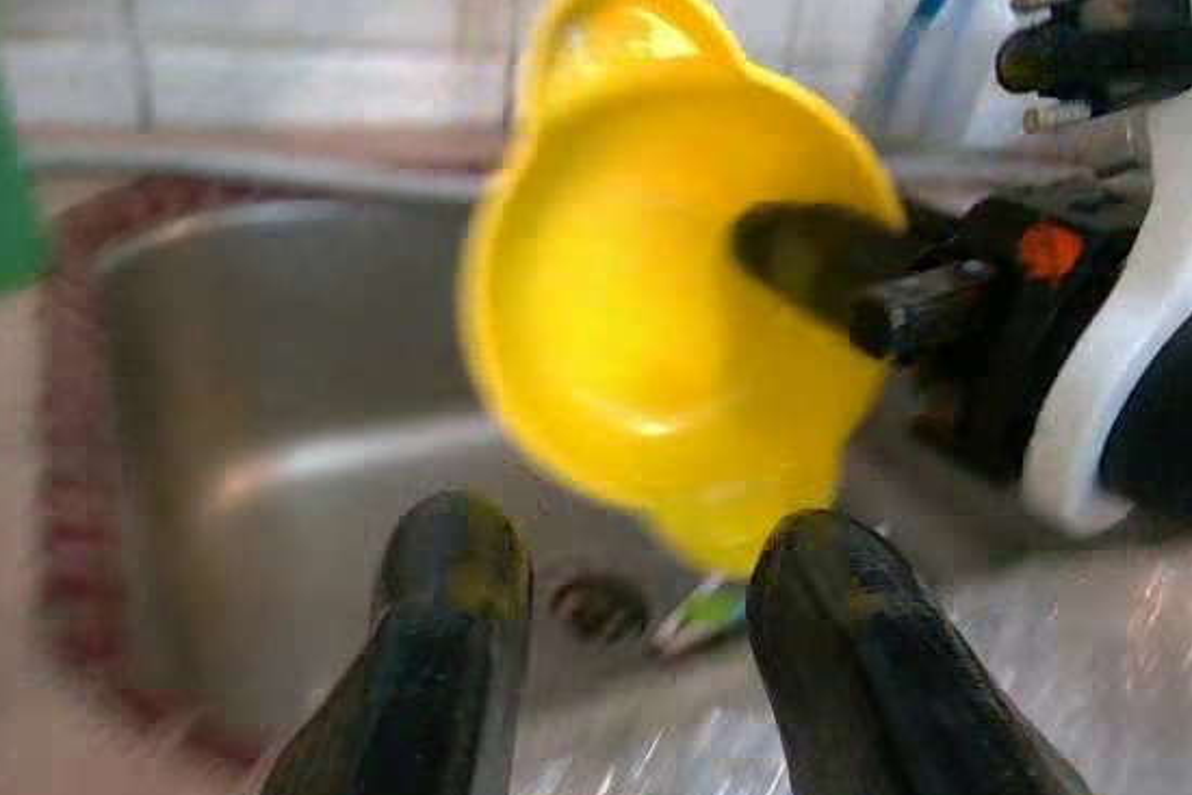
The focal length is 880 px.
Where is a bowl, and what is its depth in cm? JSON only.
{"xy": [636, 321], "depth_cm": 24.4}
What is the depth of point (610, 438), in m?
0.246
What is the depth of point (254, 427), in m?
0.427
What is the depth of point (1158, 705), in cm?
16.8
